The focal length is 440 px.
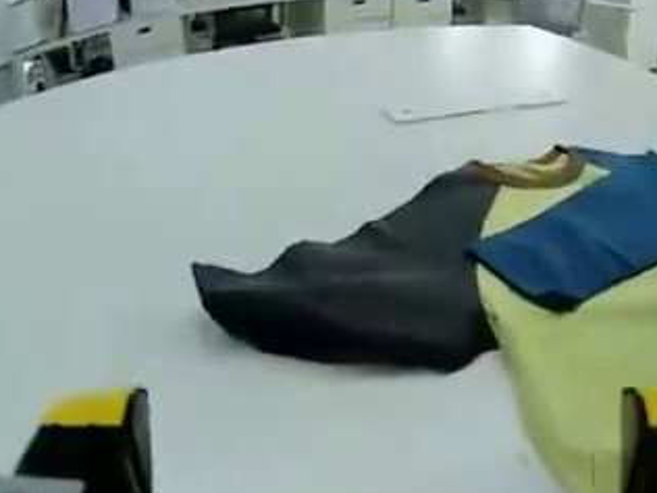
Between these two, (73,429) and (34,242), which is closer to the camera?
(73,429)

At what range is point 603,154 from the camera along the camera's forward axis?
0.412 m

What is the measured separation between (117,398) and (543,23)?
121.18 inches

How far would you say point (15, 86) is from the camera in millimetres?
1863

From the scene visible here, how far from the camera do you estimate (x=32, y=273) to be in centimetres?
33.3

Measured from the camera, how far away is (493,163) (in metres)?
0.419

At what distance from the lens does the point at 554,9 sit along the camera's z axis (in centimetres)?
226.2

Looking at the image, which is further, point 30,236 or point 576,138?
point 576,138

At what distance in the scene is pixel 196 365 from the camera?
251 millimetres

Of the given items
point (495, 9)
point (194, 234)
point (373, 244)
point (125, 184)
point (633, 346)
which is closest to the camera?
point (633, 346)

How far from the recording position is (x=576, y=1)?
2.119m

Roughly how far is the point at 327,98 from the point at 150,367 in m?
0.469

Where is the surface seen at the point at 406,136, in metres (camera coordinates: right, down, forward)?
(0.088, -0.126, 0.487)

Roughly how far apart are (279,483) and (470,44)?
96.0 cm

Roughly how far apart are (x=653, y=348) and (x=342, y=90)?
21.71 inches

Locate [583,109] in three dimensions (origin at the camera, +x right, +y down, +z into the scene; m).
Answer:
(0.372, -0.200, 0.546)

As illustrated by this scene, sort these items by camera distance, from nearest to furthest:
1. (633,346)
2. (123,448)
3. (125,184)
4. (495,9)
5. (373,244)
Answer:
(123,448) → (633,346) → (373,244) → (125,184) → (495,9)

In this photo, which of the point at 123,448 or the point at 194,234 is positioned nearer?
the point at 123,448

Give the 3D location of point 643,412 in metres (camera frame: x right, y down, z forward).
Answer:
(0.076, 0.044, 0.083)

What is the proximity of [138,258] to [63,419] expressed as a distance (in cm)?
27.2

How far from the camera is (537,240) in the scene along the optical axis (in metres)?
0.310

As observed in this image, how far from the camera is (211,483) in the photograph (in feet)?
0.626

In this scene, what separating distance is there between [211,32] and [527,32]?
2718mm
